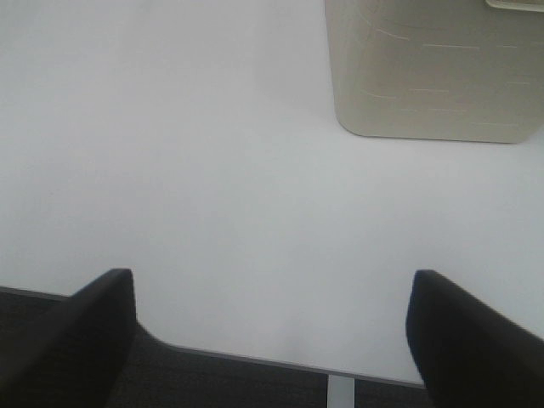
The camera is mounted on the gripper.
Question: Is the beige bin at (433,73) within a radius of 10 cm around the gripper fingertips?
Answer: no

